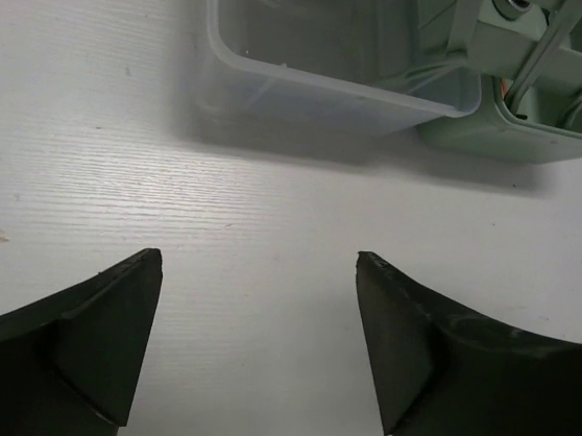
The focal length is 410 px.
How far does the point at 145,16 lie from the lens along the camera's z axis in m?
0.326

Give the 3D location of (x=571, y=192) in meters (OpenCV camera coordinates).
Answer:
(0.355, -0.033, 0.531)

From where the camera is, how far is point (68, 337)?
0.082 m

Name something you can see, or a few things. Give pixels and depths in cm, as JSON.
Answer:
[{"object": "lid", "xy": [332, 64], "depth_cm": 39.8}]

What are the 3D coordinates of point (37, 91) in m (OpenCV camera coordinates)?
(-0.184, -0.092, 0.285)

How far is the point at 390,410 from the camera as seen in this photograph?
10.9 centimetres

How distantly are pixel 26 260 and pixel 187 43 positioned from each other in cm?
21.1

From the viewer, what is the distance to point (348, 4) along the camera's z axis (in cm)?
41.7

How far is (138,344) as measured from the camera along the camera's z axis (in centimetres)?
12.5

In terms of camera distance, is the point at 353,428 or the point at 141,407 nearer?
the point at 141,407

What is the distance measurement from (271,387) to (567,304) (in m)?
0.386

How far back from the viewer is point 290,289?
1.142ft

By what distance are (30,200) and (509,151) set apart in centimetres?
44.0

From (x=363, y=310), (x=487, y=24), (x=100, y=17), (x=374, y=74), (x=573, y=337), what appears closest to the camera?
(x=363, y=310)

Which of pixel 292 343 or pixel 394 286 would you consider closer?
pixel 394 286

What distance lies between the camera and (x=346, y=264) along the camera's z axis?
375 mm

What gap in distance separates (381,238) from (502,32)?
0.654 ft

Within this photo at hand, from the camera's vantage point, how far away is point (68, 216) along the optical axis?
0.283 meters
